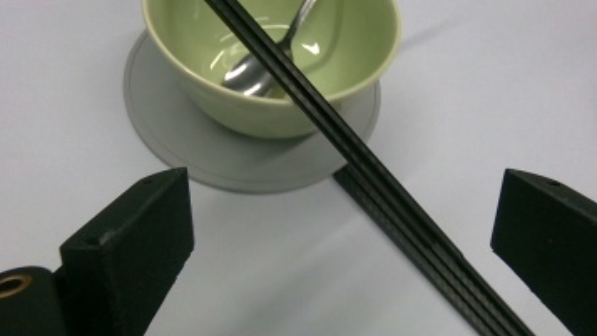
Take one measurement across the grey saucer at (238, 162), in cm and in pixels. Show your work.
Physical size ~ 12.5 cm
Edges: (123, 80), (306, 185)
Size in pixels = sqrt((306 - 123)**2 + (185 - 80)**2) = 211 px
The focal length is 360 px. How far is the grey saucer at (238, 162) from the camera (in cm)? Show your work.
Distance from the camera = focal length * physical size / size in pixels = 360 * 12.5 / 211 = 21.3 cm
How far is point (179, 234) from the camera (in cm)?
8.6
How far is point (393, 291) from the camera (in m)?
0.186
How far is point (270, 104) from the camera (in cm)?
14.5
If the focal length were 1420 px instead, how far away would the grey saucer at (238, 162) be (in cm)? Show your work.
Distance from the camera = focal length * physical size / size in pixels = 1420 * 12.5 / 211 = 84.1 cm
